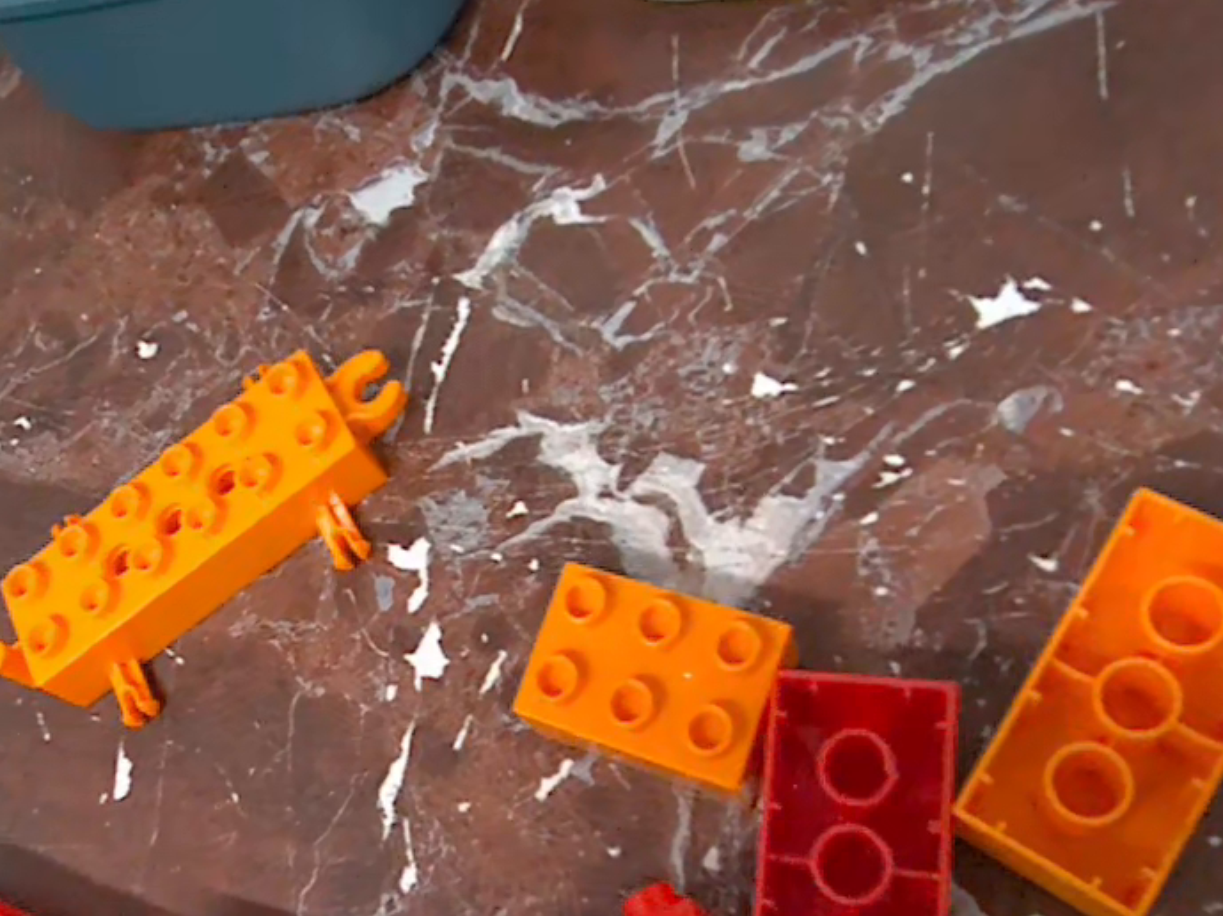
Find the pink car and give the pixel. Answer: no pink car in view
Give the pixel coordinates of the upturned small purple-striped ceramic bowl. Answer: no upturned small purple-striped ceramic bowl in view
